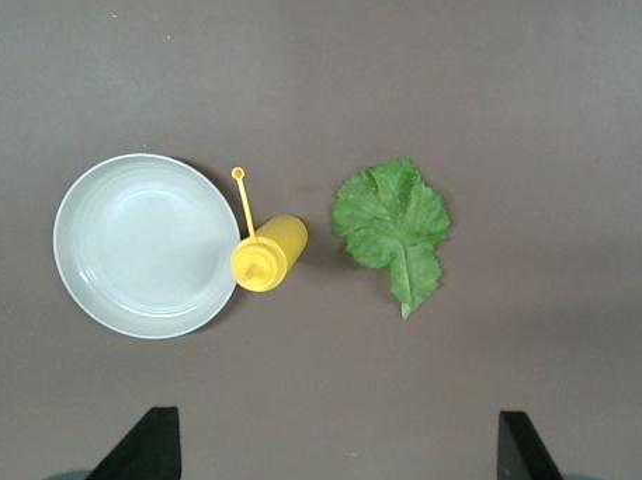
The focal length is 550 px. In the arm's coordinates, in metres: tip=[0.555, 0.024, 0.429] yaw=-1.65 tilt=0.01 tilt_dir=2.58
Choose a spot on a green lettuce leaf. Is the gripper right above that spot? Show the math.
Green lettuce leaf: at (391, 219)
Where the gripper would land: (367, 233)
Offset right in the picture ≈ 0.024 m
Offset up in the picture ≈ 0.014 m
Picture right, in the arm's axes = (cos(yaw), sin(yaw)) = (cos(-1.65), sin(-1.65)) = (-0.079, -0.997)
Picture up, in the arm's axes = (-sin(yaw), cos(yaw)) = (0.997, -0.079)
Move = offset right × picture right + offset up × picture up = 0.024 × (-0.079, -0.997) + 0.014 × (0.997, -0.079) = (0.012, -0.025) m
Target = tip + move = (0.555, 0.024) + (0.012, -0.025) = (0.567, -0.001) m
Length of the move = √(0.012² + (-0.025)²) = 0.028 m
Lined up (within 0.02 m)? 0.028 ≥ 0.02, so no
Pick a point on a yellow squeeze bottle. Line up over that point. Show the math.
Yellow squeeze bottle: at (261, 258)
Where the gripper would land: (367, 233)
Offset right in the picture ≈ -0.083 m
Offset up in the picture ≈ -0.001 m
Picture right, in the arm's axes = (cos(yaw), sin(yaw)) = (cos(-1.65), sin(-1.65)) = (-0.079, -0.997)
Picture up, in the arm's axes = (-sin(yaw), cos(yaw)) = (0.997, -0.079)
Move = offset right × picture right + offset up × picture up = -0.083 × (-0.079, -0.997) + (-0.001) × (0.997, -0.079) = (0.006, 0.083) m
Target = tip + move = (0.555, 0.024) + (0.006, 0.083) = (0.561, 0.107) m
Length of the move = √(0.006² + 0.083²) = 0.083 m
Lined up to begin with (within 0.02 m)? 0.083 ≥ 0.02, so no
